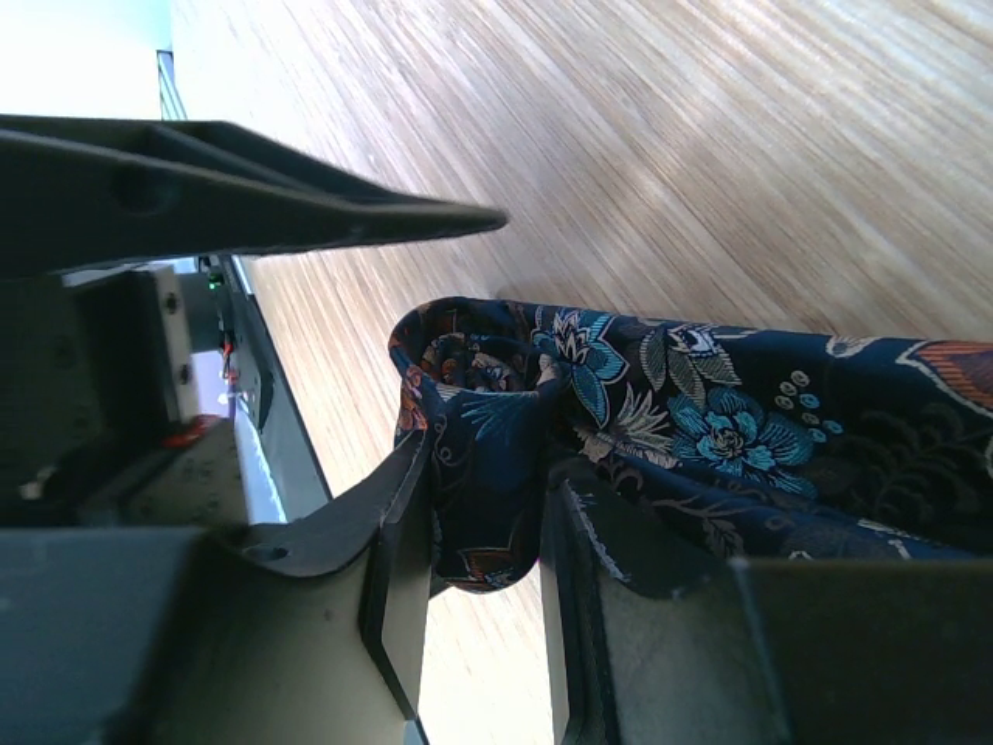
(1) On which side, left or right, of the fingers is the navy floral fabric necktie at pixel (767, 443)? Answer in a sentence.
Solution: The lateral correction needed for the navy floral fabric necktie at pixel (767, 443) is to the right.
